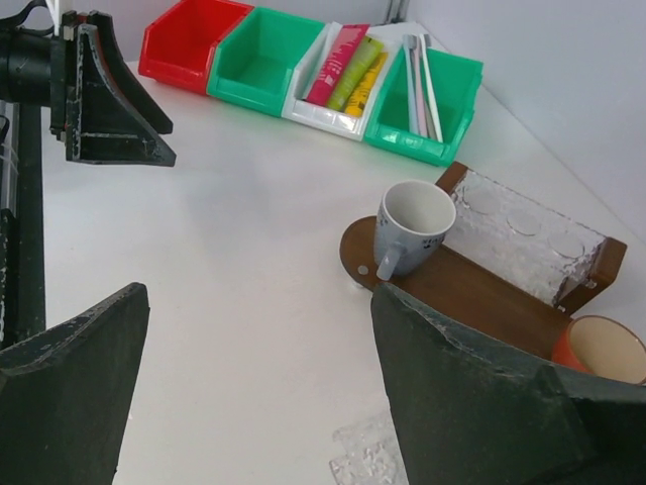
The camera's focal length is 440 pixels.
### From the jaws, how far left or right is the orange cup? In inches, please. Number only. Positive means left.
-11.4

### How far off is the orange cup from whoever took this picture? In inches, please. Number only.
14.5

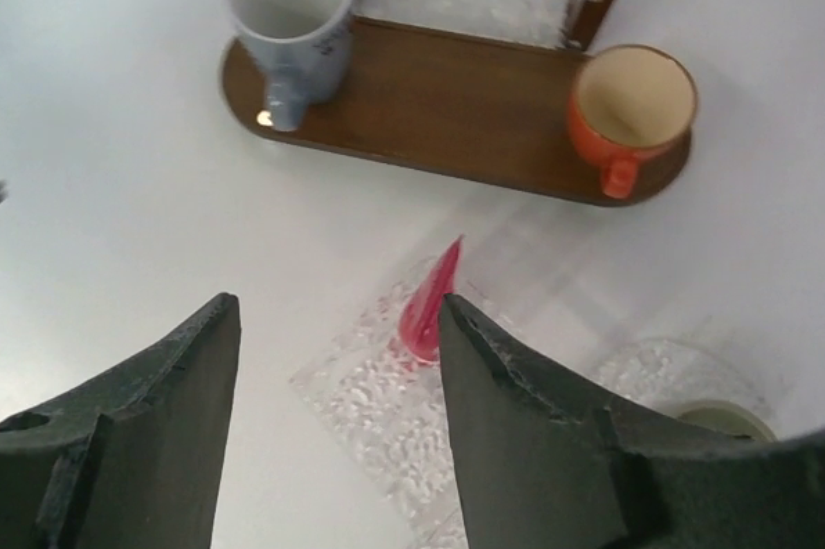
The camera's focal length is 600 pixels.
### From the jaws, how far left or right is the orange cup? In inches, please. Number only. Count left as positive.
-6.3

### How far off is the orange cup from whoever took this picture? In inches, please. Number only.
12.8

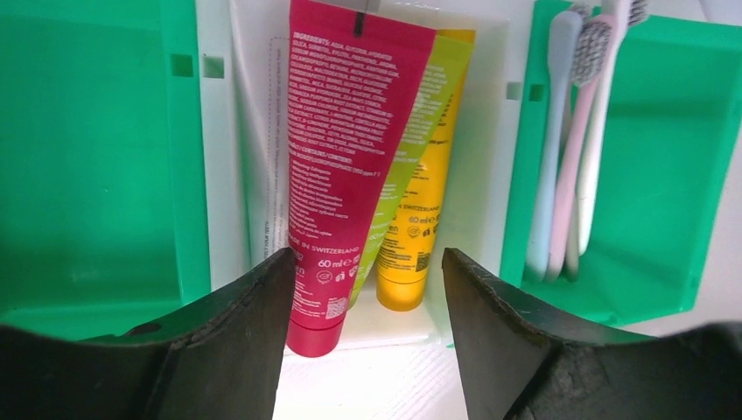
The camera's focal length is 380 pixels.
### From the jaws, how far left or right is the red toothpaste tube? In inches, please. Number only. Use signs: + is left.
+0.1

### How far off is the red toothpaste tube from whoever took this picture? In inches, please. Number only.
4.6

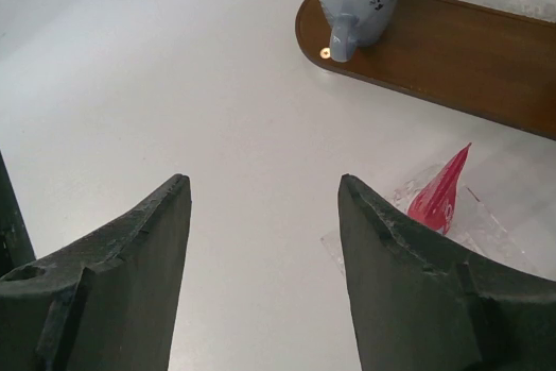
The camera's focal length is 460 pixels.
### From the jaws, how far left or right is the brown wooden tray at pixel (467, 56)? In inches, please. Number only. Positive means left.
-6.8

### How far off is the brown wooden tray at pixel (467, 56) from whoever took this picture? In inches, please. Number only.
15.4

